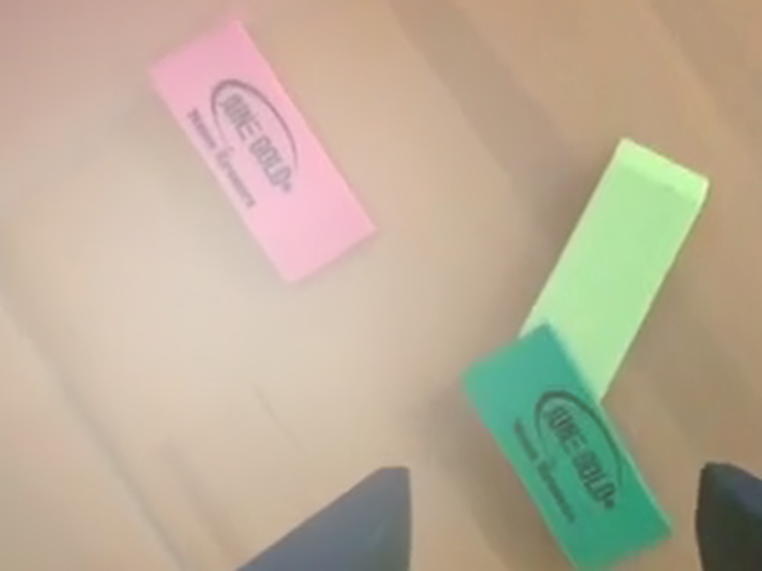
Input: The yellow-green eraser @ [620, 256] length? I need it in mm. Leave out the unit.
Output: 42
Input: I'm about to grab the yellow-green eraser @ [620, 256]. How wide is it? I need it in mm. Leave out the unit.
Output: 20
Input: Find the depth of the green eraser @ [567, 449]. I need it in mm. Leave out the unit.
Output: 153
